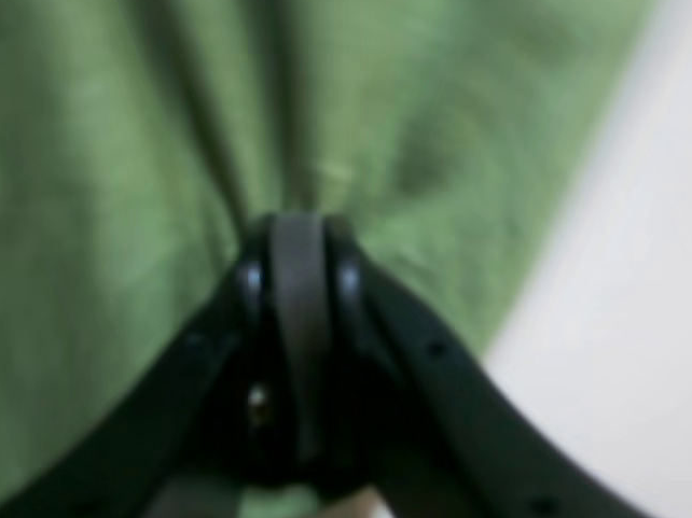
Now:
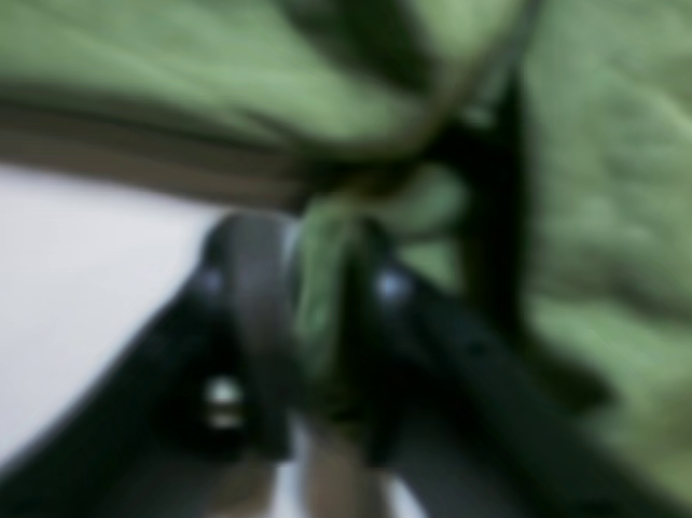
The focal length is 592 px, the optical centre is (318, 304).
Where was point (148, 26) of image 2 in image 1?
out of view
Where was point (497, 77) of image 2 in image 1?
out of view
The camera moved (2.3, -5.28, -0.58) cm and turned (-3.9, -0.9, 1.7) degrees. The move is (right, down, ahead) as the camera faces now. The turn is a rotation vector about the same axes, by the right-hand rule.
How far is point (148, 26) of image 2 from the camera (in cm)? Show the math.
Match in image 1: out of view, so can't triangulate
Depth ≈ 10.1 cm
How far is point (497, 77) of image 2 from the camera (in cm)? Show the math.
Match in image 1: out of view, so can't triangulate
Depth ≈ 10.0 cm
